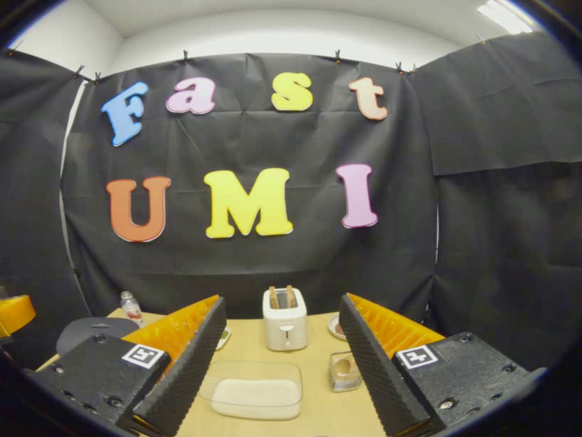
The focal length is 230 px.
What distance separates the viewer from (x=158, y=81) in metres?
0.804

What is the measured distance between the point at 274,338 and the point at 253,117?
97.5 cm

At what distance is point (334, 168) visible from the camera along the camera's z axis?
100.2 centimetres

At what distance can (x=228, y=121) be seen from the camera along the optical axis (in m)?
0.899

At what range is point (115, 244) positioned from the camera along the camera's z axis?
0.806 meters

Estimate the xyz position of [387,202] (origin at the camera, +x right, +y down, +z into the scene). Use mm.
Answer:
(465, -84, 1030)

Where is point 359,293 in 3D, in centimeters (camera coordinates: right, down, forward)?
(32.9, 40.3, 100.6)

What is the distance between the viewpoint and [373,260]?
3.334 ft

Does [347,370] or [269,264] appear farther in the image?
[269,264]

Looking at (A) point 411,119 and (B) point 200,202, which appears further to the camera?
(A) point 411,119

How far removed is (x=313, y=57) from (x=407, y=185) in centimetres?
93.1

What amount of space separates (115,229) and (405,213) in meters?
1.374

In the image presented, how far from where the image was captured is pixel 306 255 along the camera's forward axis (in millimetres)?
968

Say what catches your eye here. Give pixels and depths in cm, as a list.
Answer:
- chopstick holder (345, 371): 41.3 cm

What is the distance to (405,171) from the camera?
1.039m

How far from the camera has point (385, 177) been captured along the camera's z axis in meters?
1.019

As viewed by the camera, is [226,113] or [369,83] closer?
[226,113]
